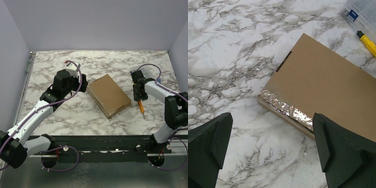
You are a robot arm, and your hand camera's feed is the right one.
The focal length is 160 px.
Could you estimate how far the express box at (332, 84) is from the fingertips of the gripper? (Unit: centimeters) 22.9 cm
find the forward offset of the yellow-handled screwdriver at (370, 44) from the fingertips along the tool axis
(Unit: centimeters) 31.8 cm
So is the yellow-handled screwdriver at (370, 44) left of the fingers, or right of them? right
